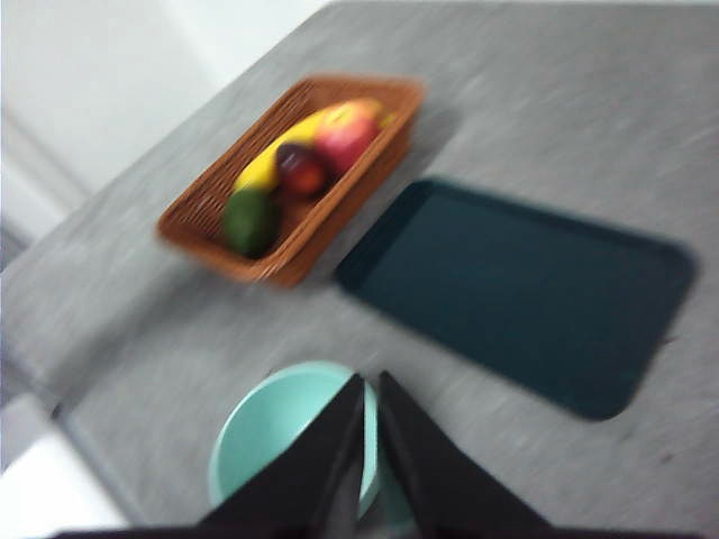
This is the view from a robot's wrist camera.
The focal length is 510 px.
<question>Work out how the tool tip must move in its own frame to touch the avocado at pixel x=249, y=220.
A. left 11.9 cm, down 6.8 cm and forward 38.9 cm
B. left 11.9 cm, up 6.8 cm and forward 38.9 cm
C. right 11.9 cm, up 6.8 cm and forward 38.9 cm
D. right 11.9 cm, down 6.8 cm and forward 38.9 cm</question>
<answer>A.</answer>
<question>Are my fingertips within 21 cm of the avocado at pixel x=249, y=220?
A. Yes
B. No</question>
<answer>B.</answer>
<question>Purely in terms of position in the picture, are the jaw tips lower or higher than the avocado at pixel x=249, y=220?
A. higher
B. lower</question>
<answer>B.</answer>
